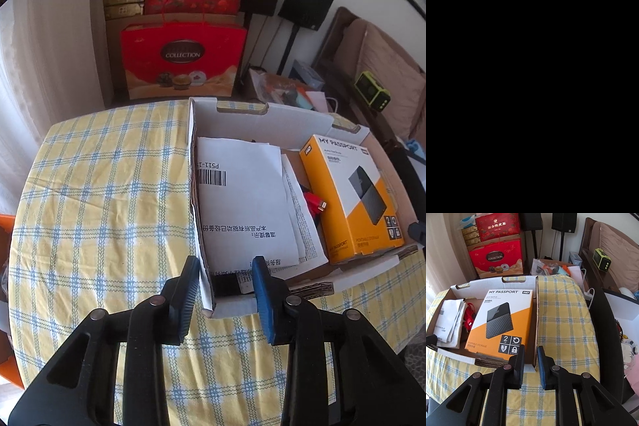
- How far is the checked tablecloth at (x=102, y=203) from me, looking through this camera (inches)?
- Maybe 7.0 inches.
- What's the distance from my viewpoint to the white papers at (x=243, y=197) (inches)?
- Depth: 5.7 inches.
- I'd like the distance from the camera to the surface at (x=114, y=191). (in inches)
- I'd estimate 7.3 inches.
